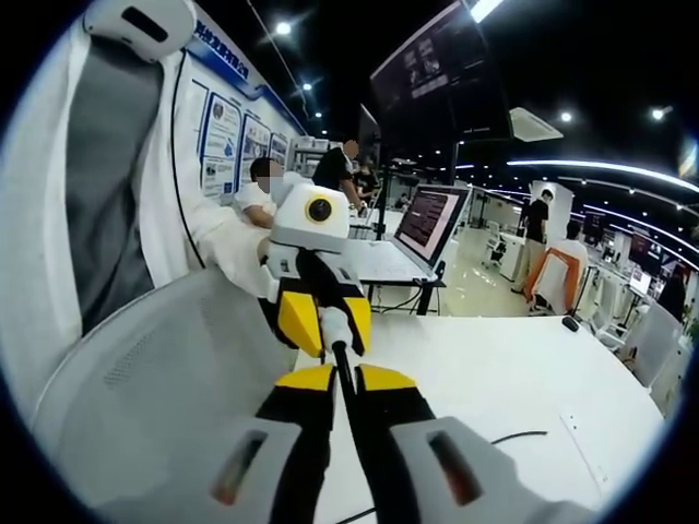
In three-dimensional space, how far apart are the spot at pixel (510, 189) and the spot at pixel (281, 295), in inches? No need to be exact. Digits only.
246

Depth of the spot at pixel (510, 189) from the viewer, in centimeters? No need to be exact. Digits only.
451

